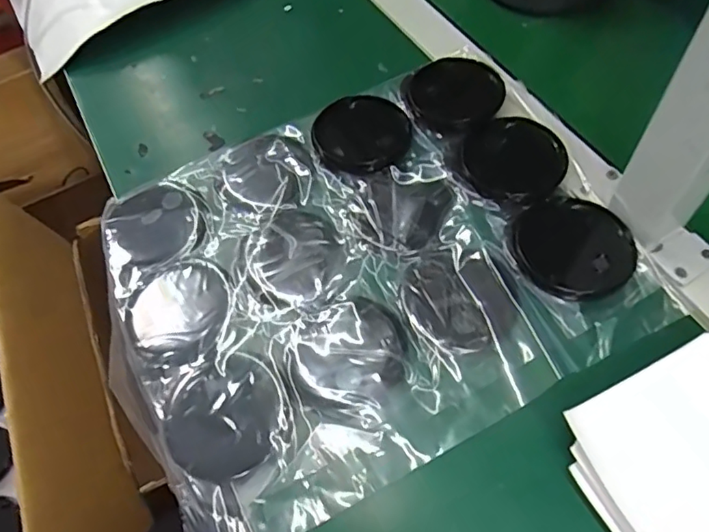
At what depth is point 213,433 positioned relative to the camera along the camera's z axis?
323mm

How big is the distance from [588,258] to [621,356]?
69 millimetres

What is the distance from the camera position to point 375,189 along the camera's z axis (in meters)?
0.407

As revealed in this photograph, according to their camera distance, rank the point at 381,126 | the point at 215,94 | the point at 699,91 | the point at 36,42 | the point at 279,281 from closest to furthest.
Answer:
the point at 699,91 < the point at 279,281 < the point at 381,126 < the point at 215,94 < the point at 36,42

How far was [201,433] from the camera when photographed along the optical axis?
32.3 centimetres

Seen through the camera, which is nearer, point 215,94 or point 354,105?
point 354,105

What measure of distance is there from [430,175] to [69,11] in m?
0.423

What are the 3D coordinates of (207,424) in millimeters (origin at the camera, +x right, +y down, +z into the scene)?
(-88, 94, 326)

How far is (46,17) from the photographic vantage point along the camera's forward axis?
56.2 centimetres

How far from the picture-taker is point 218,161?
0.433m

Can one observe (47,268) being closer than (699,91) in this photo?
No

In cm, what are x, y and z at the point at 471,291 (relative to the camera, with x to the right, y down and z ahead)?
(7.7, 1.7, 35.7)

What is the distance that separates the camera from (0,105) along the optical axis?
2.981ft

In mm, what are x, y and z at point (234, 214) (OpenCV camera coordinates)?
(-89, -39, 408)

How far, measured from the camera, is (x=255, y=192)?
0.416 meters

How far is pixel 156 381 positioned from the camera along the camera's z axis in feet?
1.122

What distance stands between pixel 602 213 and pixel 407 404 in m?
0.186

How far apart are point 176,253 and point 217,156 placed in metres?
0.093

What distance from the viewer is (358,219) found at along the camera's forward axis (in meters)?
0.393

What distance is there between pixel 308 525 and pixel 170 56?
44.1 cm

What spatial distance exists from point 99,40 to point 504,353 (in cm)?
47.0

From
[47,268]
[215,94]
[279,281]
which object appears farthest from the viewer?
[47,268]

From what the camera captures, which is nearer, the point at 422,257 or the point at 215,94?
the point at 422,257
